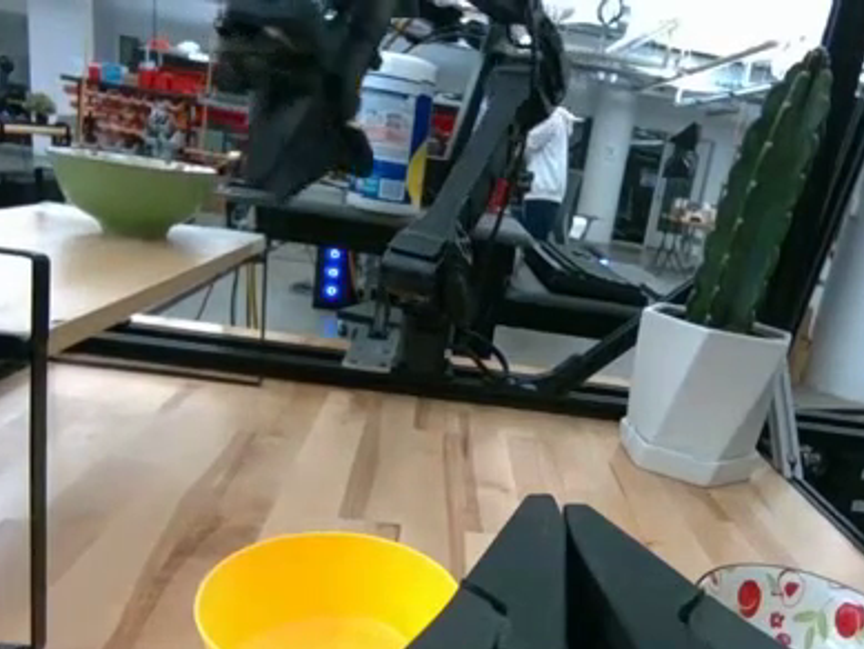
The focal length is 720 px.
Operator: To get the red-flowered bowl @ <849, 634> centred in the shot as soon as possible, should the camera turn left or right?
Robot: right
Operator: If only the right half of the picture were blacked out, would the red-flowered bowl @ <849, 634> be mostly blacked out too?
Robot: yes
